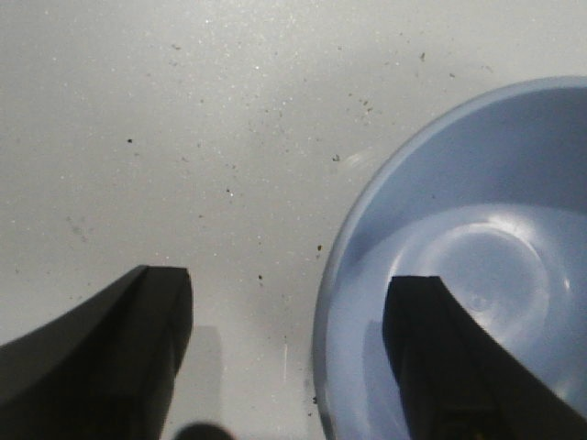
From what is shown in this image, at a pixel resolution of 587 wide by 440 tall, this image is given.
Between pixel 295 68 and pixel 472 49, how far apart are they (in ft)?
0.22

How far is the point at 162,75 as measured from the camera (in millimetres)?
165

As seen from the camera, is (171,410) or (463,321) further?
(171,410)

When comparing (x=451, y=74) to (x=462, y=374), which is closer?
(x=462, y=374)

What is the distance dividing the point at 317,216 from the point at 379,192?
53 millimetres

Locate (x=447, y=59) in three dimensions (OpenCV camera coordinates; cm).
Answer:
(5.8, -5.3, 17.2)

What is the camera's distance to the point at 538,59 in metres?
0.17

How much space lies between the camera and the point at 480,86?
0.566ft

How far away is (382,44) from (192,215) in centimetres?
9.6

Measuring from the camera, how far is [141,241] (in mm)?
164

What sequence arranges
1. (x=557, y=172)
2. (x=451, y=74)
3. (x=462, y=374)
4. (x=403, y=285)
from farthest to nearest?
(x=451, y=74) > (x=557, y=172) > (x=403, y=285) > (x=462, y=374)

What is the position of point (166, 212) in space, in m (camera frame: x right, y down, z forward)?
(-0.047, 0.005, 0.164)

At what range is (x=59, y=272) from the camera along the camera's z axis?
6.36 inches

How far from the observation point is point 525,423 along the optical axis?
0.221 ft

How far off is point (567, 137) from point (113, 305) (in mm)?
131

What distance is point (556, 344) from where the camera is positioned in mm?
166

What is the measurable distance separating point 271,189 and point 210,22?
0.214ft

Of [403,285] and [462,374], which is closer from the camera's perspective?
[462,374]

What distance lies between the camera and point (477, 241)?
0.556 feet

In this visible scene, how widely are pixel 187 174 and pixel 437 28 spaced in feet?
0.36

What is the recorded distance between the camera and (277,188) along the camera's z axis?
0.17 meters

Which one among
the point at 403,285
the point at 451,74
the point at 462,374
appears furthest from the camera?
the point at 451,74

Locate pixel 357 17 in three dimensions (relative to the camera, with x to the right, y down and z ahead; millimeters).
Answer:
(24, -68, 170)
